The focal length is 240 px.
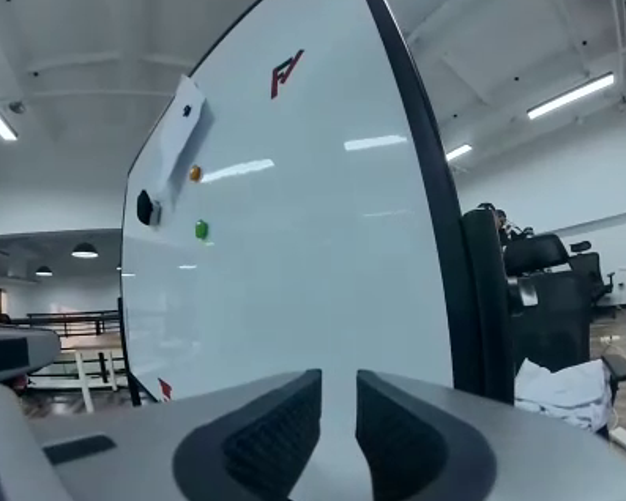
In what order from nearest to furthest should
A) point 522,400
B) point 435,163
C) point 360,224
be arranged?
1. point 435,163
2. point 360,224
3. point 522,400

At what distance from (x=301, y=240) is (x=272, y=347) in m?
0.126

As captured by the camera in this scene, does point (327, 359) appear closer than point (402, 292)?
No

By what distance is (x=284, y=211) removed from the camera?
0.839ft

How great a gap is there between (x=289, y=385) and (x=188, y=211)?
0.428m

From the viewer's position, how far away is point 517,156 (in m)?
3.167

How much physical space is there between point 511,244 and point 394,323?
1.418 metres

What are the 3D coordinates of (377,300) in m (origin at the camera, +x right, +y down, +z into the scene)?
(0.051, 0.040, 0.182)

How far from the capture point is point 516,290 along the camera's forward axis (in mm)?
117

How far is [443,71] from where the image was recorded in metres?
2.372

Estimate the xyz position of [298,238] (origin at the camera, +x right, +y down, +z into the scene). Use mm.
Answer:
(-14, -12, 240)

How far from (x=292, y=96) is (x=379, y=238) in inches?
8.41

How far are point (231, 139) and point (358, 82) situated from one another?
0.225 meters

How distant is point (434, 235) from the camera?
0.509 ft

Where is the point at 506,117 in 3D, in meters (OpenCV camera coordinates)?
(3.066, -2.182, 2.814)

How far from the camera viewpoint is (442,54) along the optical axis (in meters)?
2.049

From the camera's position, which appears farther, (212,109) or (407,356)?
(212,109)

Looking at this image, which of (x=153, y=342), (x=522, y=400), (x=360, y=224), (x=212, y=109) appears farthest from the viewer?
(x=522, y=400)

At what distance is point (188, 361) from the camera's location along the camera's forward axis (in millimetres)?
408

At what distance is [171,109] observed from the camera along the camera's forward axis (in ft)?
2.046

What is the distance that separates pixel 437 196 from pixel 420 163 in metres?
0.030

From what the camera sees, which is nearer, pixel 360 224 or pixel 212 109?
pixel 360 224

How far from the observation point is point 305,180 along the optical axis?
24.0 cm
